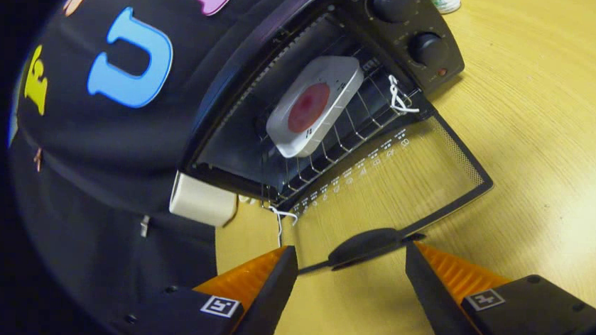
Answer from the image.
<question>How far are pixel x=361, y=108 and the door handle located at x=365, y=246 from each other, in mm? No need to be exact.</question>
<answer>167 mm</answer>
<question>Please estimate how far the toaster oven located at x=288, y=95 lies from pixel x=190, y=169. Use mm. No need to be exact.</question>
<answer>177 mm</answer>
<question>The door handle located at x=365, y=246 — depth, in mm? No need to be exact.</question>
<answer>212 mm</answer>
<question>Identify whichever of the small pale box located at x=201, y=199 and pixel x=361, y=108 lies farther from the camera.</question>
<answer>the small pale box located at x=201, y=199</answer>
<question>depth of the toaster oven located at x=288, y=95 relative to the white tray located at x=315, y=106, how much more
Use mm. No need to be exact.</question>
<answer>54 mm</answer>
